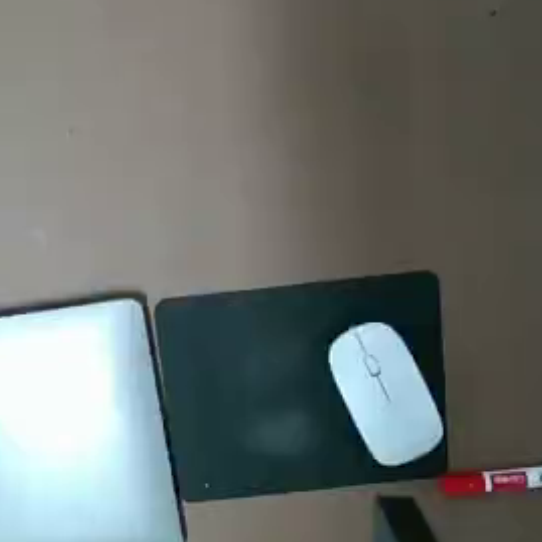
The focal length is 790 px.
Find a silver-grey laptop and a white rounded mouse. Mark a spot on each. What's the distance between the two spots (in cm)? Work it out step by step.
Silver-grey laptop: pixel (19, 432), depth ≈ 58.0 cm
White rounded mouse: pixel (391, 403), depth ≈ 56.0 cm
Offset in the image plane ≈ 27.3 cm
Depth offset = 58.0 - 56.0 = 2.0 cm
Distance = √(offset in the image plane² + depth offset²) = √(27.3² + 2.0²) = 27.4 cm
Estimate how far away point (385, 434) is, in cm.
56.6
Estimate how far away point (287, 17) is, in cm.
53.3
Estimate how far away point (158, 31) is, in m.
0.534
